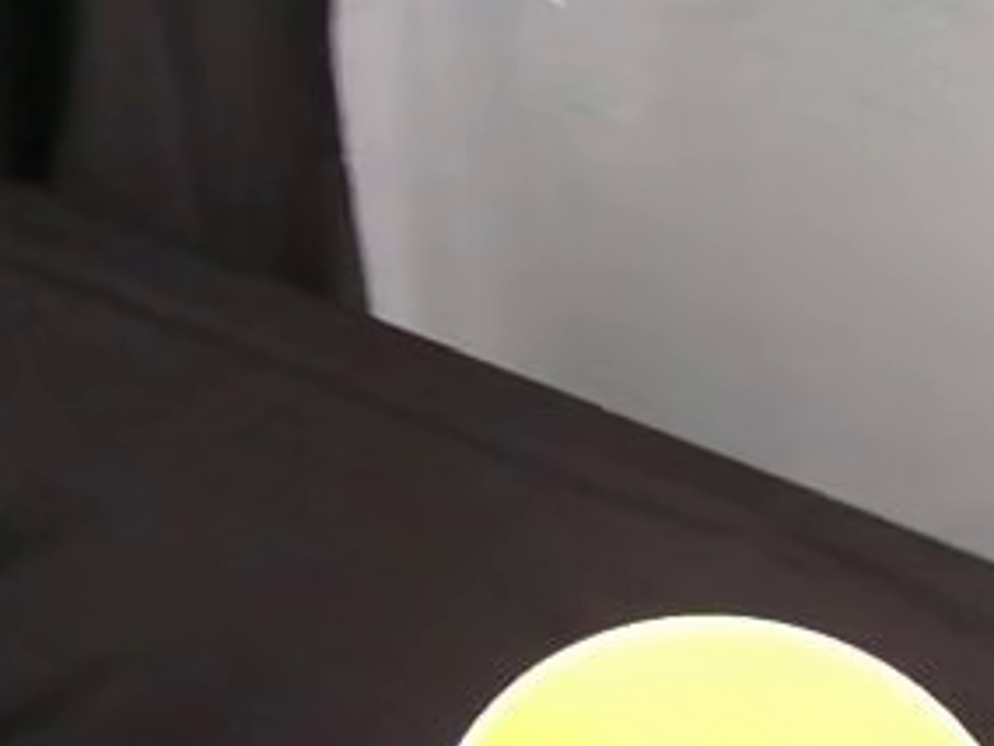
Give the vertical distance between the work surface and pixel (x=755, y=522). 0.0 cm.
